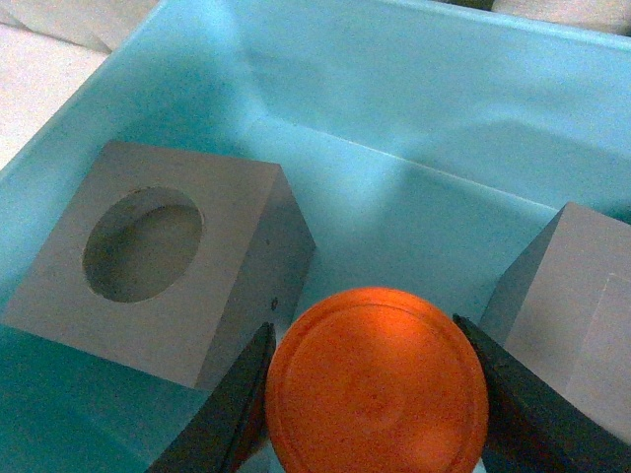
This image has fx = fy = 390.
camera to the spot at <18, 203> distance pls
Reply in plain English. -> The spot at <18, 203> appears at a camera distance of 166 mm.
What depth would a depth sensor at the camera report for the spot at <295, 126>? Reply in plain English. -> The depth of the spot at <295, 126> is 281 mm.
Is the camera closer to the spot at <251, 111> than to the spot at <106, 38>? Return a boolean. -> True
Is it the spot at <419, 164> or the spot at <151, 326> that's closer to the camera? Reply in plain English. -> In the comparison between the spot at <419, 164> and the spot at <151, 326>, the closer to the camera is the spot at <151, 326>.
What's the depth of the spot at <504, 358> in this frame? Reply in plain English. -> The estimated depth of the spot at <504, 358> from the camera is 80 mm.
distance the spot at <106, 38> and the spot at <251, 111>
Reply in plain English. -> In the real scene, the spot at <106, 38> and the spot at <251, 111> are separated by 175 mm, point to point.
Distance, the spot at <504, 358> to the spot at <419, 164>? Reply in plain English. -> The Euclidean distance from the spot at <504, 358> to the spot at <419, 164> measures 188 mm.
